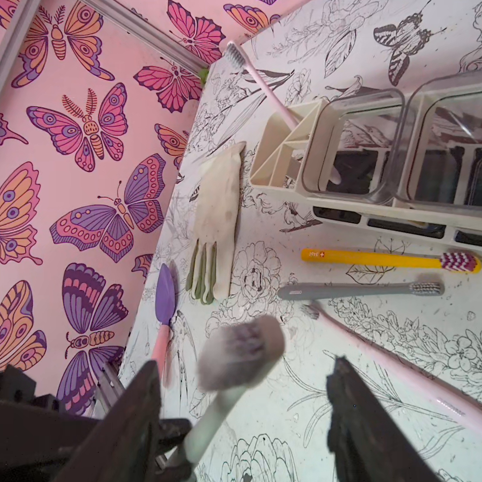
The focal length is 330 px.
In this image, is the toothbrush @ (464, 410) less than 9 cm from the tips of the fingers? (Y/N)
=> N
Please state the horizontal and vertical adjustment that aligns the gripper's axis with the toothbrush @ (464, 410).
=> 15.2 cm right, 14.0 cm down
